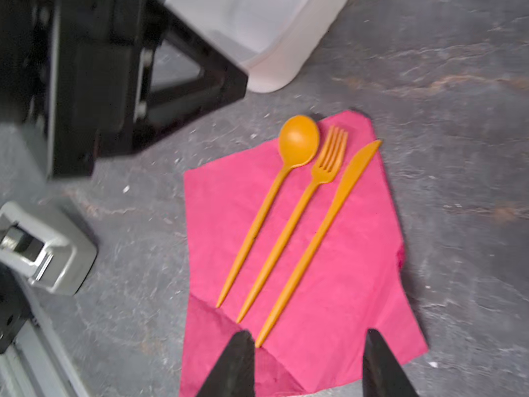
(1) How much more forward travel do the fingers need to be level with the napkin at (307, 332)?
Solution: around 116 millimeters
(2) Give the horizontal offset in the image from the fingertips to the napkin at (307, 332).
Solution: right by 3 millimeters
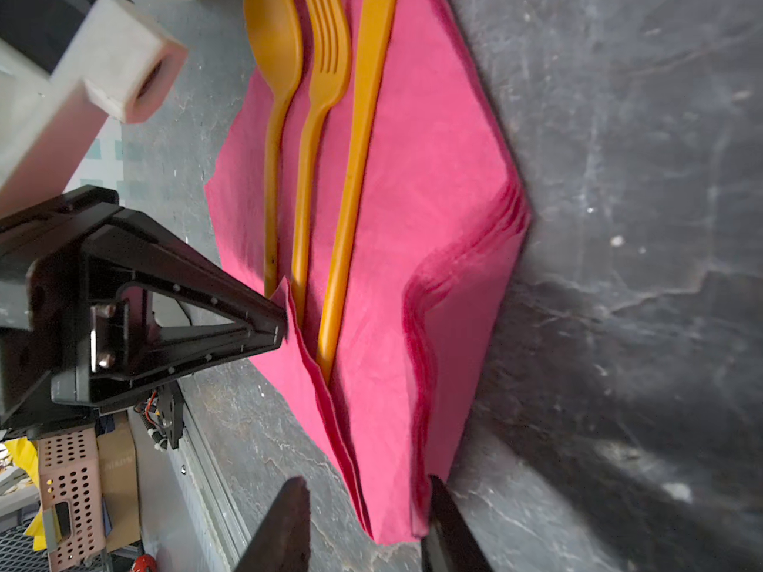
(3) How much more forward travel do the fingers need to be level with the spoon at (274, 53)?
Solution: around 129 millimeters
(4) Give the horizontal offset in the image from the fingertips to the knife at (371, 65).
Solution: right by 5 millimeters
